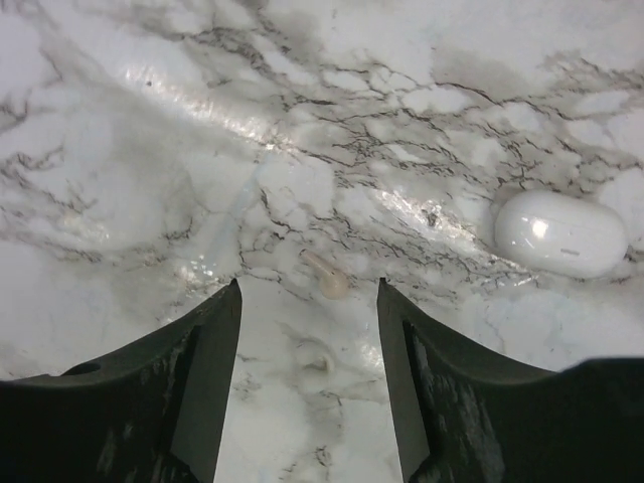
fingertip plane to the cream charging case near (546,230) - 48 millimetres
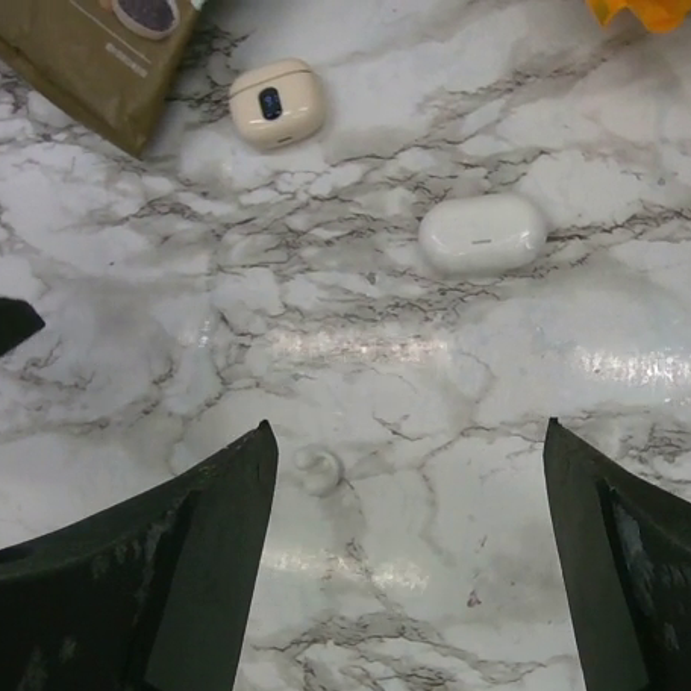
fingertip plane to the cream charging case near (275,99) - 246 millimetres
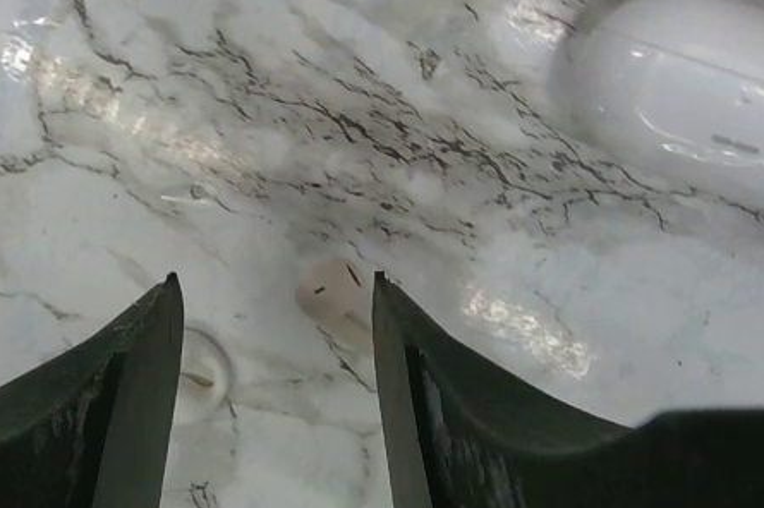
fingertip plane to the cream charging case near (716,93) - 25 millimetres
